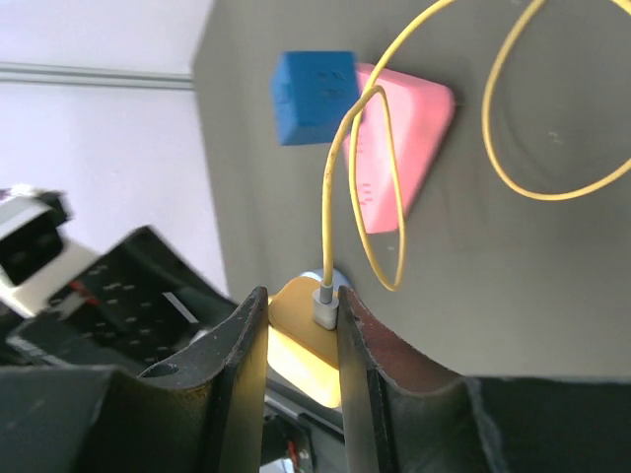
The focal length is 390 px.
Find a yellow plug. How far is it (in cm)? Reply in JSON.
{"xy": [293, 346], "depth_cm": 14.2}
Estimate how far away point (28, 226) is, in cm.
22.7
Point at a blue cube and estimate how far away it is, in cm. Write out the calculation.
Location: (314, 81)
Edges: (315, 51), (315, 143)
Size in the image = 143 - 51 = 92 px
Actual size ≈ 7.1 cm
Distance = focal length × actual size / size in the image = 390 × 7.1 / 92 = 30.1 cm
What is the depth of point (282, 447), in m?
0.616
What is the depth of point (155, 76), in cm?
91.0
